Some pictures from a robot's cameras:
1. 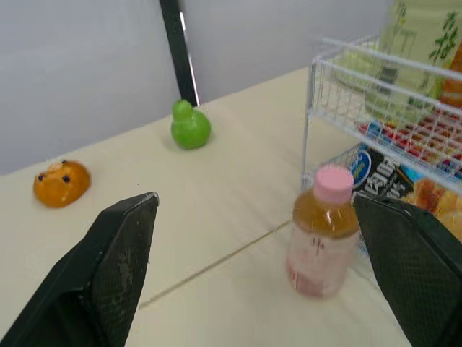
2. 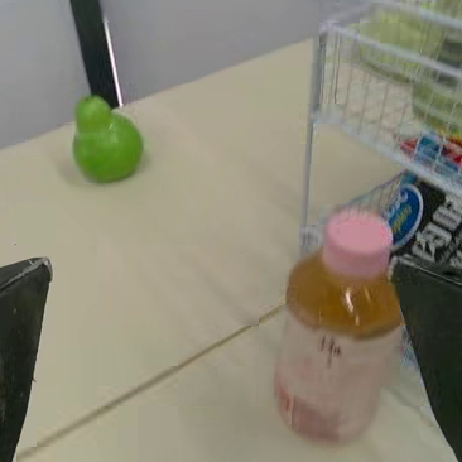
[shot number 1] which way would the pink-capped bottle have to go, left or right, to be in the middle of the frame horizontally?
Left
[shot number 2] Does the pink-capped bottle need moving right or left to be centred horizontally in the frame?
Left
